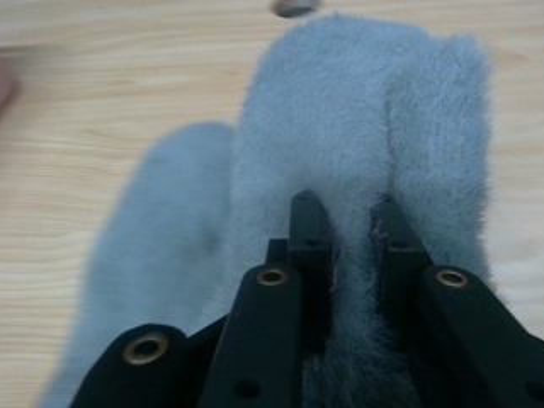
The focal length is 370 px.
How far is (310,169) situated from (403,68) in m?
0.051

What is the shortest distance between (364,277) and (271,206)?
0.129 feet

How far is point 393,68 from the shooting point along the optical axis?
0.126 meters

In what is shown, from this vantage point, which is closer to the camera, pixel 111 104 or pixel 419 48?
pixel 419 48

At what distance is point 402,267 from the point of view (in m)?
0.076

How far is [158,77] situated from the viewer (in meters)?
0.336

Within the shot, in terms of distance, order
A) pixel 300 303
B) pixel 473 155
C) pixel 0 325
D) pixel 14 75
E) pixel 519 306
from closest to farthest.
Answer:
1. pixel 300 303
2. pixel 473 155
3. pixel 519 306
4. pixel 0 325
5. pixel 14 75

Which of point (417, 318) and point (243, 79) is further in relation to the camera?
point (243, 79)

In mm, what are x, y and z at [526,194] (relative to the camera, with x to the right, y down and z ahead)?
(153, -6, 209)

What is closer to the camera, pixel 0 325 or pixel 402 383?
pixel 402 383

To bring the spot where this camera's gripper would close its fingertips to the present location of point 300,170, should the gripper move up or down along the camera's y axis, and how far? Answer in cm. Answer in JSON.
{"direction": "up", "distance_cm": 1.9}

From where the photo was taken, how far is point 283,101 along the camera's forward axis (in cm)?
13.2

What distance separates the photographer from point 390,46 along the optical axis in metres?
0.134

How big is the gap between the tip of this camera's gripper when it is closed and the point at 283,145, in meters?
0.034

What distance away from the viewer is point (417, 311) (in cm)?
7.3

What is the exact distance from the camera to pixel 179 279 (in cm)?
19.8

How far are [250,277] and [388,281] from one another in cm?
3.0

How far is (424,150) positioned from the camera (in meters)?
0.109

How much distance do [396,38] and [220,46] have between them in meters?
0.242

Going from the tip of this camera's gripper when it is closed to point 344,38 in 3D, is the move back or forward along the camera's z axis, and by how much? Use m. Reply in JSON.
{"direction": "forward", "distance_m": 0.027}

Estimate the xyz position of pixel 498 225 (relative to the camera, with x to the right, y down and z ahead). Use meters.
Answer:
(0.131, 0.012, 0.202)

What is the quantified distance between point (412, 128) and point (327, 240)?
0.056 metres

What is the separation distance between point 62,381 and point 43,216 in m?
0.126

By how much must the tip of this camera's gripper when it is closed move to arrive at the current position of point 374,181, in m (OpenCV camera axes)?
(0.012, -0.015, -0.004)

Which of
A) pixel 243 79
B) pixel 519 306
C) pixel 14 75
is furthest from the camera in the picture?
pixel 14 75

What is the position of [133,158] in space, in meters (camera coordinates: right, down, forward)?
(-0.103, -0.034, 0.286)

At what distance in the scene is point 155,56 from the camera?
0.354m
